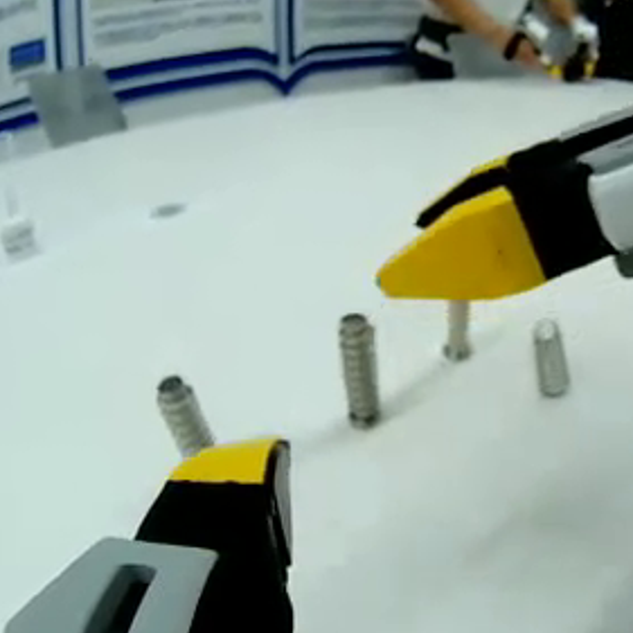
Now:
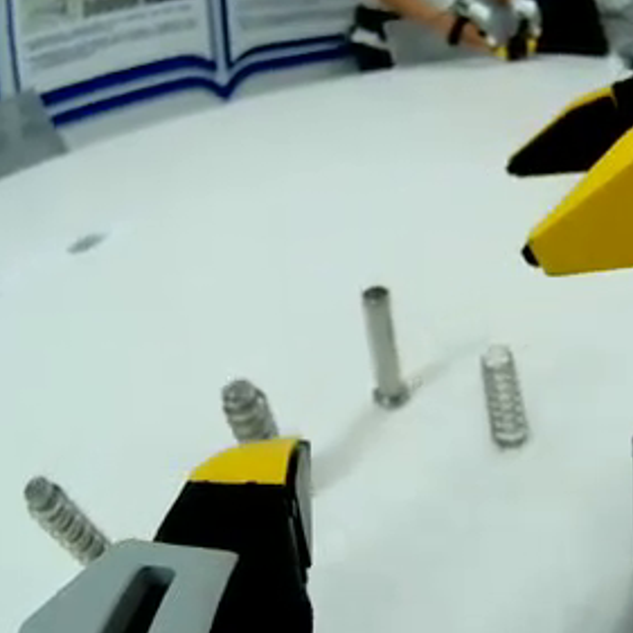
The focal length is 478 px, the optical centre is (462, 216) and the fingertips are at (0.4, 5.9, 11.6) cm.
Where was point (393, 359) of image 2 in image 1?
[466, 317]
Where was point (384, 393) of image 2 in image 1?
[452, 348]
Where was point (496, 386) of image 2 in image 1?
[544, 352]
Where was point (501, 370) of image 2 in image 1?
[548, 341]
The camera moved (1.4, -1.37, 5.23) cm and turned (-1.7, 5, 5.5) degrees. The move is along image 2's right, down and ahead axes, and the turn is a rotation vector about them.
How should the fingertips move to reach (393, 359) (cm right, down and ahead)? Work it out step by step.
Match in image 1: (466, 317)
Lens distortion: small
Without the rotation = (466, 317) rotated by (1.7, -5, -5.5) degrees = (433, 304)
Parallax in y = 304 - 359 = -55 px
Pixels from centre = 304 - 216 = 88 px
Depth = (focal length * move down - pixels from centre * move ahead) / parallax = (478 * (-1.37) - 88 * 5.23) / (-55) = (-654.86 - 460.24) / (-55) = -1115.1 / (-55) = 20.3 cm
Right of the camera ~ -3.1 cm
Down from the camera ~ 6.3 cm
Offset = (right, down, depth) - fingertips = (-3.1, 6.3, 20.3) - (0.4, 5.9, 11.6) = (-3.5, 0.4, 8.7) cm
Between the fingers? no
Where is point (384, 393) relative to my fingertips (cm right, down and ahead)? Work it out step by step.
Match in image 1: (452, 348)
Lens distortion: too large to triangulate
Depth by eye ~ 20.2 cm
Right of the camera ~ -3.5 cm
Down from the camera ~ 7.9 cm
Offset = (right, down, depth) - fingertips = (-3.5, 7.9, 20.2) - (0.4, 5.9, 11.6) = (-3.9, 2.0, 8.6) cm
Between the fingers? no
